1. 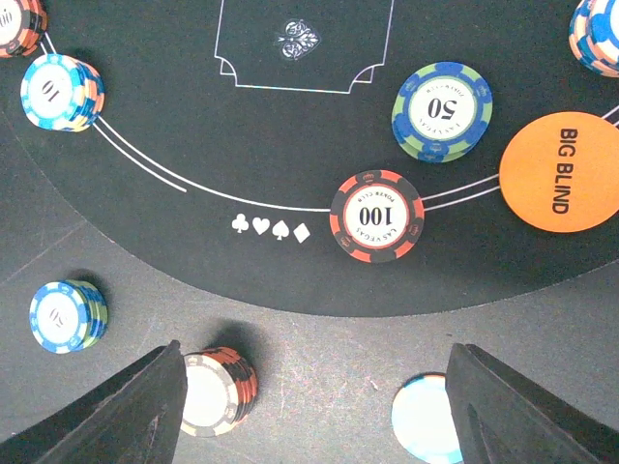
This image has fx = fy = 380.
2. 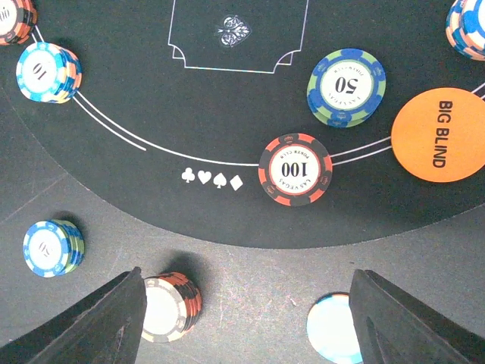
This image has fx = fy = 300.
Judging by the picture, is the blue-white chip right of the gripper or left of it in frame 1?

left

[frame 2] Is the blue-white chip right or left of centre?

left

